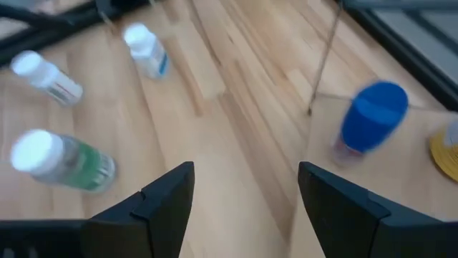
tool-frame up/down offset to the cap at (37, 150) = Down 57 millimetres
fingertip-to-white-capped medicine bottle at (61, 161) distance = 259 millimetres
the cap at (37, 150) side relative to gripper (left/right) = Left
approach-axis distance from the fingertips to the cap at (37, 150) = 138 millimetres
